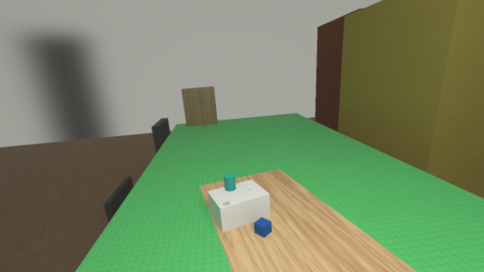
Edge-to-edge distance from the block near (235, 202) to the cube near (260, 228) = 3.0 cm
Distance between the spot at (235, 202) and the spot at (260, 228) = 9.0 cm
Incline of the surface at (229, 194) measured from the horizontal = 2°
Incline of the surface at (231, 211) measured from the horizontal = 90°
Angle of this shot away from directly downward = 75°
